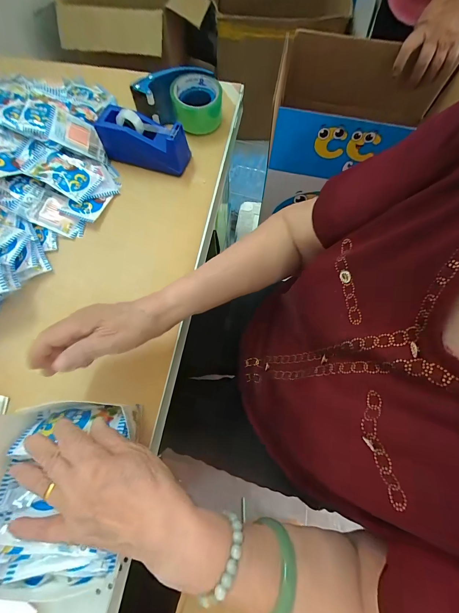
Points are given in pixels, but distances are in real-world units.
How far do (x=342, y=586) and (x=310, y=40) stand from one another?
0.739 metres

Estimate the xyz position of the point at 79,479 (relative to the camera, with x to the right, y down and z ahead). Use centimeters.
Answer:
(-12.1, 13.9, 21.0)

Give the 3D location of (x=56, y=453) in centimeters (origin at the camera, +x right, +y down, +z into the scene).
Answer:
(-15.6, 13.2, 23.5)

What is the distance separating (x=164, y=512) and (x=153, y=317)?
0.169 m

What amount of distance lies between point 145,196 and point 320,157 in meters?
0.316

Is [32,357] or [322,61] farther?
[322,61]

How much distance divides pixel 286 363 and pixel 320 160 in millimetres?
355

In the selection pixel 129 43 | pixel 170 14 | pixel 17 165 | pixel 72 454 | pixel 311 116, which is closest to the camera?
pixel 72 454

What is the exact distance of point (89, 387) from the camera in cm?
38.1

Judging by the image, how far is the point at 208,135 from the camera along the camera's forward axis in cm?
51.8

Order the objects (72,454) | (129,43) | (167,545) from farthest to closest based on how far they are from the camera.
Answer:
(129,43), (72,454), (167,545)

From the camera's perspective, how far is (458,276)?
16.6cm

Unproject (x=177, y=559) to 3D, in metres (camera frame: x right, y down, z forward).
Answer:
(-0.040, 0.193, 0.199)

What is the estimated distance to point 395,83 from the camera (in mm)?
473

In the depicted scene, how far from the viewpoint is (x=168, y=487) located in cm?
21.8

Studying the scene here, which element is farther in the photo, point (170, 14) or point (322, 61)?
point (170, 14)

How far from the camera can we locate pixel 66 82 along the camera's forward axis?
54.4 centimetres

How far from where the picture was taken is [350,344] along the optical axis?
242mm

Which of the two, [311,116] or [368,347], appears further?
[311,116]

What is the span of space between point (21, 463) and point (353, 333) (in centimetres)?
33.6

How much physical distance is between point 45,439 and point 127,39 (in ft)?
4.378

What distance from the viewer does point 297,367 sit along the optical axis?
1.055 ft

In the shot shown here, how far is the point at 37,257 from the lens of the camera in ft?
1.333
